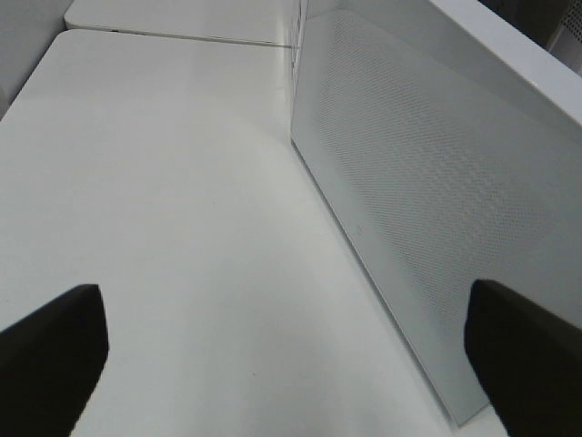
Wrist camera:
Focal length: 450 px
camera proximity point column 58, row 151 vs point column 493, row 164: point column 493, row 164
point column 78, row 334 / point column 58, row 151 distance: 19 in
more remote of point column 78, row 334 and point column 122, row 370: point column 122, row 370
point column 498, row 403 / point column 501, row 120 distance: 7 in
